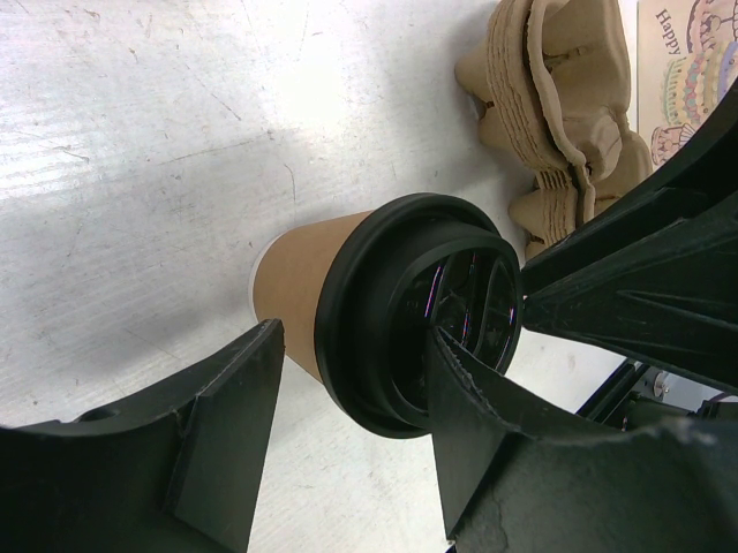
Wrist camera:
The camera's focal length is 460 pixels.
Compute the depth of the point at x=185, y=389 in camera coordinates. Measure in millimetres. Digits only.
88

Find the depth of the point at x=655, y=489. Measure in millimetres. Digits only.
34

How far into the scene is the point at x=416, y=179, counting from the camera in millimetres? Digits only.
278

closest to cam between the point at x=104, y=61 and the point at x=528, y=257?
point at x=104, y=61

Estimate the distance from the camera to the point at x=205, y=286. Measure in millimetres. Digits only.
206

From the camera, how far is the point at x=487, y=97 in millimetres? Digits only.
281

